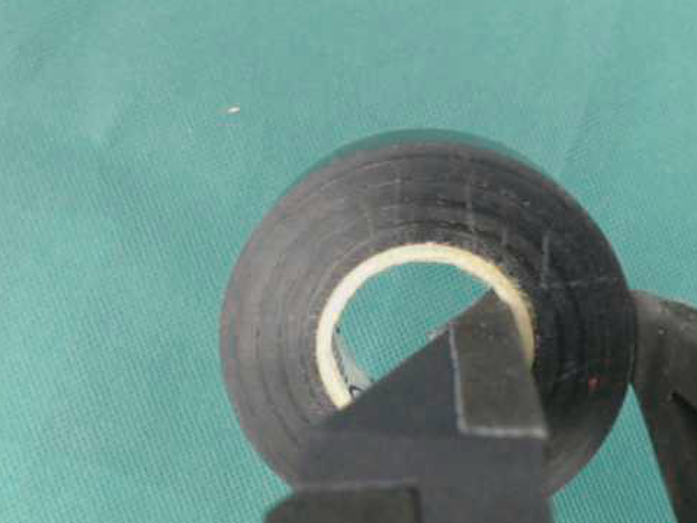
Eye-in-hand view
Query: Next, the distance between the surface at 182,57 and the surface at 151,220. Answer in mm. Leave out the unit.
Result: 41
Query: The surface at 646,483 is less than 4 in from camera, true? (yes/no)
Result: No
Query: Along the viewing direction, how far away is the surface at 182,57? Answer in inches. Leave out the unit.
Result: 9.1
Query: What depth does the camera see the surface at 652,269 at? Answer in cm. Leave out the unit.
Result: 24.7
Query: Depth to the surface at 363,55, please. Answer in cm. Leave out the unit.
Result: 24.0
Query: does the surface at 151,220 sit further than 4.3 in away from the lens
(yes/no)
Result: Yes
